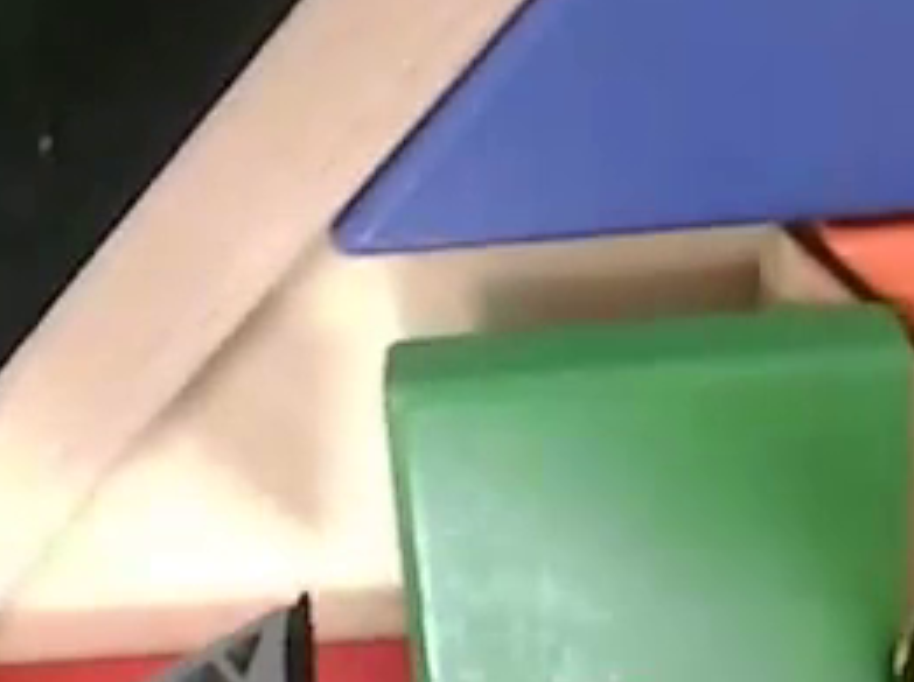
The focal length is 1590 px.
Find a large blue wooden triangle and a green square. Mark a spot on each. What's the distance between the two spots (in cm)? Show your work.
Large blue wooden triangle: at (831, 15), depth ≈ 10.6 cm
Green square: at (653, 515), depth ≈ 11.5 cm
Gap across the image ≈ 3.5 cm
Depth gap = 11.5 - 10.6 = 0.9 cm
Total distance = √(gap across the image² + depth gap²) = √(3.5² + 0.9²) = 3.6 cm
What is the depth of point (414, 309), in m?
0.122
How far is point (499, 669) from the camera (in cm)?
12.1
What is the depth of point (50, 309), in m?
0.123
